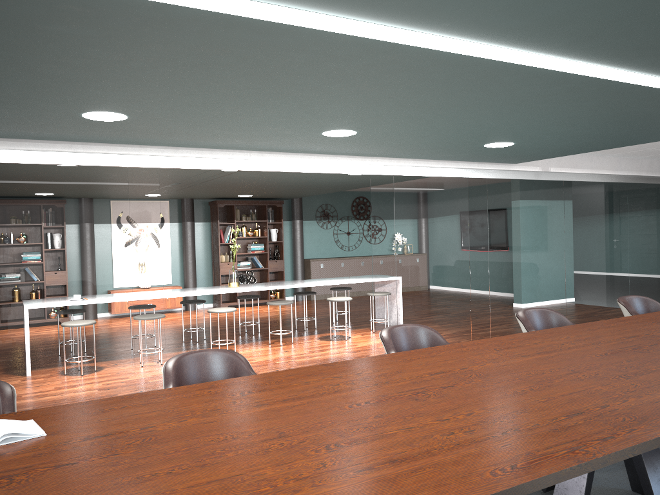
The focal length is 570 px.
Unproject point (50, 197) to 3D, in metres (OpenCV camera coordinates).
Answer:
(-2.05, -0.37, 4.18)

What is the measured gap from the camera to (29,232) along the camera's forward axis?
4116 millimetres

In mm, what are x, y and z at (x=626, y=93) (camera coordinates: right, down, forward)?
(1625, -845, 3130)

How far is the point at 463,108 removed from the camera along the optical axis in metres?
3.41

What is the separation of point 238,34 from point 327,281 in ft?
17.8

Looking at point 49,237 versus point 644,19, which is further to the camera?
point 49,237

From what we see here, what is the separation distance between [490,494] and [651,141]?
4642 millimetres

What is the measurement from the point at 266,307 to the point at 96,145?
21.4 ft

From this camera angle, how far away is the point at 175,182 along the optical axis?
738cm

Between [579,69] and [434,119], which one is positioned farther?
[434,119]

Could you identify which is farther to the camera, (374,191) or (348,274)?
(348,274)

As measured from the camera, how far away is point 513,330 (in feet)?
21.5

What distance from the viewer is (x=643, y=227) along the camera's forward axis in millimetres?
7757

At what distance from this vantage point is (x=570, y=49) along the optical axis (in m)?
2.34

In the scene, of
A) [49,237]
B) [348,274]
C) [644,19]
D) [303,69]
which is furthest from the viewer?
[348,274]

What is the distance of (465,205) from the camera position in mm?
6175

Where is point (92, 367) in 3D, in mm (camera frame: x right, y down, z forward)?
(-1799, 911, 4330)

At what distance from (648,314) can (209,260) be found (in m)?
8.23

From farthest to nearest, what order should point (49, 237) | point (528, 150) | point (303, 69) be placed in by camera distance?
point (528, 150) → point (49, 237) → point (303, 69)

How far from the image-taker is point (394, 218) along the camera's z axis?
5714 millimetres

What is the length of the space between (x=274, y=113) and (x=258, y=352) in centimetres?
367

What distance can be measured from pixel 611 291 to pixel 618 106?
15.2 ft

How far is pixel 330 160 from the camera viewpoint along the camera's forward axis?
17.2ft
